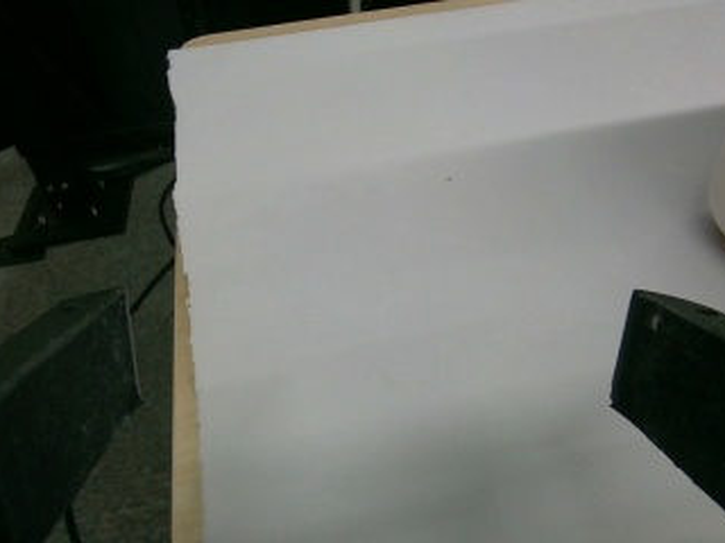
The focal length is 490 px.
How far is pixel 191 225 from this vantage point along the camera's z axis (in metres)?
0.211

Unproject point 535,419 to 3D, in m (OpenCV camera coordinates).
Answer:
(0.049, 0.042, 0.143)

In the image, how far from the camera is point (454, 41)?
0.336 m

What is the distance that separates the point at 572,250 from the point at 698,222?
5.3cm

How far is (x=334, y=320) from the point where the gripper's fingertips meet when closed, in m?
0.060

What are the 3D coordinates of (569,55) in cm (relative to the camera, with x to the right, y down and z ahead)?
(12.7, -13.3, 31.0)

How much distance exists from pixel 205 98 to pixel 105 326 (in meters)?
0.252

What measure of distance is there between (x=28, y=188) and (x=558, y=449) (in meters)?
1.886

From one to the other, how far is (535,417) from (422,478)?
0.038 metres

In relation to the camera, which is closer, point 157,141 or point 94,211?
point 94,211

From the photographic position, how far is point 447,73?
0.990 ft

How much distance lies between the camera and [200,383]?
0.154 meters

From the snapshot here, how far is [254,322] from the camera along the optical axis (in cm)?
17.2

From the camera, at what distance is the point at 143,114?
5.399 feet

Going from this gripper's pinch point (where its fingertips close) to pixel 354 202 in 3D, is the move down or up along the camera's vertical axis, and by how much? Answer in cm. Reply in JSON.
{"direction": "up", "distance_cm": 3.8}

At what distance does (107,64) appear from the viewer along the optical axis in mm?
1517

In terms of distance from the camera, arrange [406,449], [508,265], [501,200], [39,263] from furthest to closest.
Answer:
[39,263] > [501,200] > [508,265] > [406,449]

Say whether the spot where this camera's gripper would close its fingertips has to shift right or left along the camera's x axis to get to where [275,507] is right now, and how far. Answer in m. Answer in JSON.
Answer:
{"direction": "left", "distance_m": 0.025}

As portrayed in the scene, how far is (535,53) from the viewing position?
12.40 inches

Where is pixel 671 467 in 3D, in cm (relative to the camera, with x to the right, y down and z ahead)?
(8.0, 5.1, 13.2)

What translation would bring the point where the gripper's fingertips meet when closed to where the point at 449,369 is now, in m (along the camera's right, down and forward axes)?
(0.025, 0.023, 0.042)

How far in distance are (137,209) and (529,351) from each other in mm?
1517

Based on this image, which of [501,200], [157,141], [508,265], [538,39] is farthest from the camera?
[157,141]

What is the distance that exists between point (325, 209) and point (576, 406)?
0.406ft

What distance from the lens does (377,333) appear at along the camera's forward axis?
0.547ft

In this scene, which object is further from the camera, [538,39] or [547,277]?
[538,39]

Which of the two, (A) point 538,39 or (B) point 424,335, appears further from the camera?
(A) point 538,39
